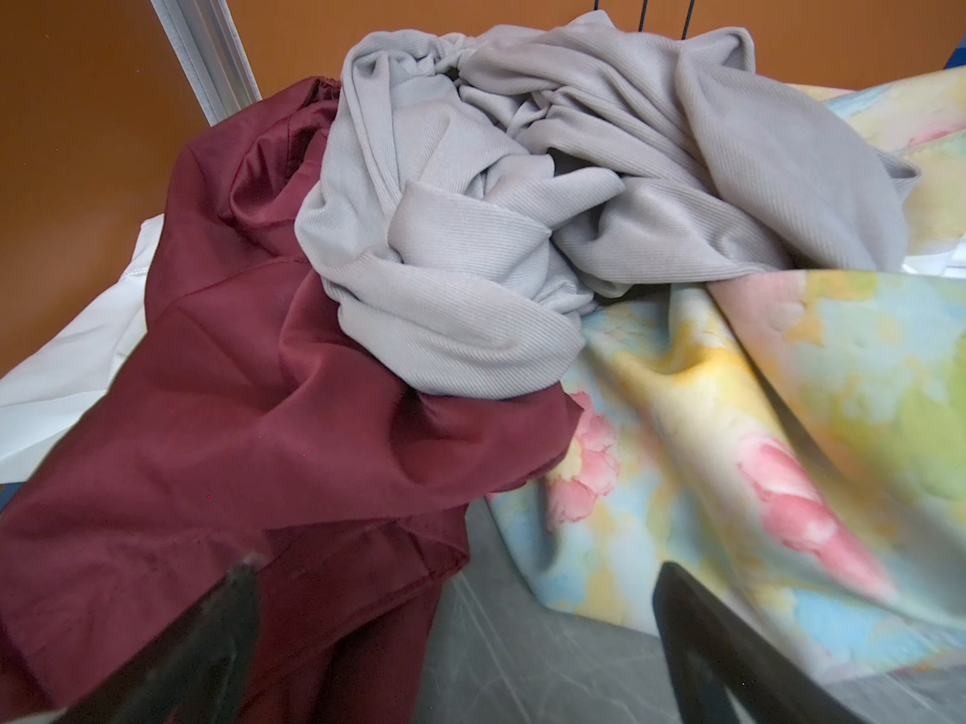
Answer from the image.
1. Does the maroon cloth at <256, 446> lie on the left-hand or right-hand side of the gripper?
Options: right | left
left
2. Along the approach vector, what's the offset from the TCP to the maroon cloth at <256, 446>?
0.4 in
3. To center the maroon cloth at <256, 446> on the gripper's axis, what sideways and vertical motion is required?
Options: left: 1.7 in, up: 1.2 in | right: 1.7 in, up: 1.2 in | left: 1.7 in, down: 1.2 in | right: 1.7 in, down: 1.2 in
left: 1.7 in, up: 1.2 in
